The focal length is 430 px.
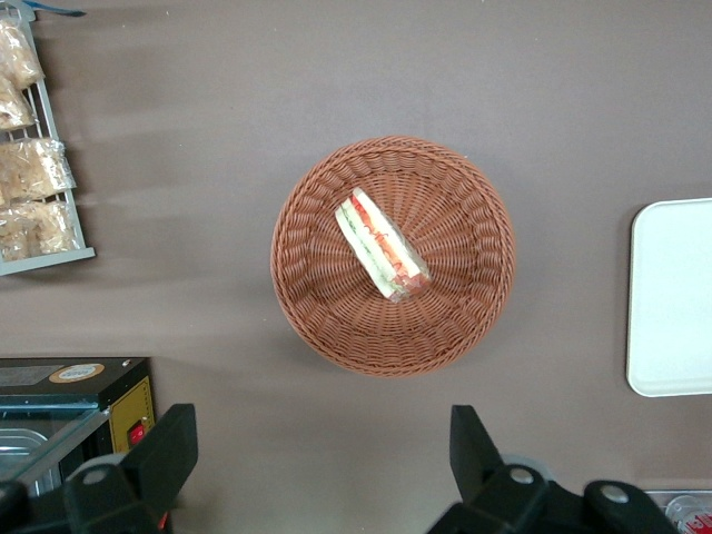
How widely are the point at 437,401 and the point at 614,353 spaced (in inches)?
9.87

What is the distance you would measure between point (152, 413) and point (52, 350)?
0.558 feet

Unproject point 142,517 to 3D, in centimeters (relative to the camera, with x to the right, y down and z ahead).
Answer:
(-4.3, 4.9, 8.5)

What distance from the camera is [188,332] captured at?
0.605 metres

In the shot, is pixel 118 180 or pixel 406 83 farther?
pixel 118 180

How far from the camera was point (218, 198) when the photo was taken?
0.570 m

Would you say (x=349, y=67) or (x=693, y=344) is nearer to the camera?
(x=349, y=67)

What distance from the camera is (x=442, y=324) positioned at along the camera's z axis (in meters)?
0.570

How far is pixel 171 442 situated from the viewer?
128 mm

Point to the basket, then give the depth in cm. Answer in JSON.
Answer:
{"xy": [467, 302], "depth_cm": 55.9}

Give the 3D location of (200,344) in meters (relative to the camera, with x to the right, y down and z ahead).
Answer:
(-0.223, 0.101, 0.608)

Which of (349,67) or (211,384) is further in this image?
(211,384)

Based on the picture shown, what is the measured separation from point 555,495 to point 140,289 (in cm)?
60.6

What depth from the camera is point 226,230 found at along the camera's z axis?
57.8 centimetres

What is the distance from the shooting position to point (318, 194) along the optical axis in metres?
0.532

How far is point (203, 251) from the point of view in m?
0.584

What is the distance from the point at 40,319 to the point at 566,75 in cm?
77.8

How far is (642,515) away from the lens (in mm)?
89
